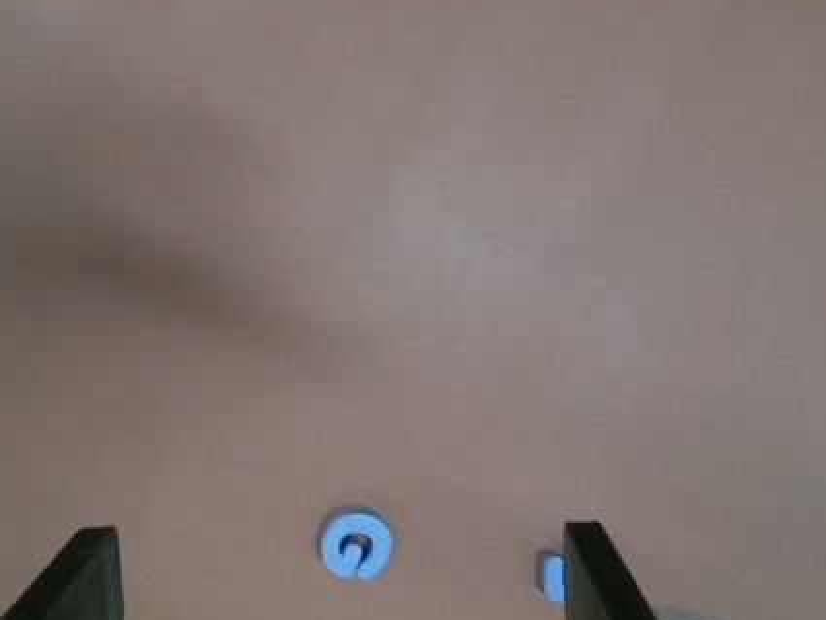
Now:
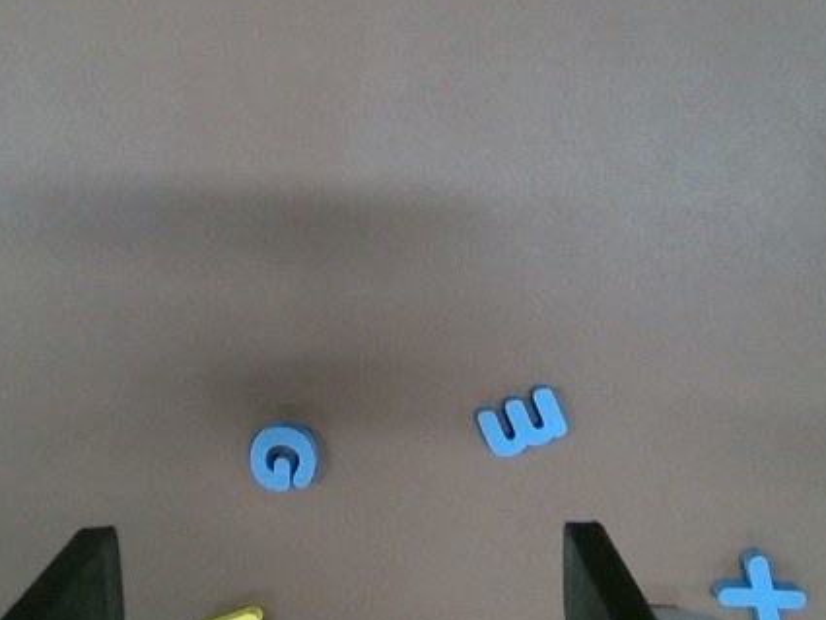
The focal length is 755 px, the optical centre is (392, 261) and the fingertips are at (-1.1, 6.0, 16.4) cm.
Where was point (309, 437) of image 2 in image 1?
[391, 532]
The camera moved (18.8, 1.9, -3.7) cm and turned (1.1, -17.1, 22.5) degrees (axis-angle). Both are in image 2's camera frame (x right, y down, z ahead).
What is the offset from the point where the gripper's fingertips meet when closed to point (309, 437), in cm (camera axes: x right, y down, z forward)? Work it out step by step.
In image 1: (391, 532)
Lens distortion: small
Without the rotation = (391, 532) rotated by (-1.1, 17.1, -22.5) degrees = (736, 499)
Parallax in x = 736 - 309 = 427 px
Pixels from centre = 736 - 392 = 344 px
Depth = (focal length × move right - pixels from centre × move ahead) / parallax = (755 × 18.8 - 344 × (-3.7)) / 427 = (14194 - (-1272.8)) / 427 = 15466.8 / 427 = 36.2 cm
Right of the camera = (x - centre x) × depth / focal length = (309 - 392) × 36.2 / 755 = -4.0 cm
Down from the camera = (y - centre y) × depth / focal length = (437 - 261) × 36.2 / 755 = 8.4 cm
From the fingertips = (right, down, depth) - fingertips = (-4.0, 8.4, 36.2) - (-1.1, 6.0, 16.4) = (-2.9, 2.4, 19.8) cm
Between the fingers? no
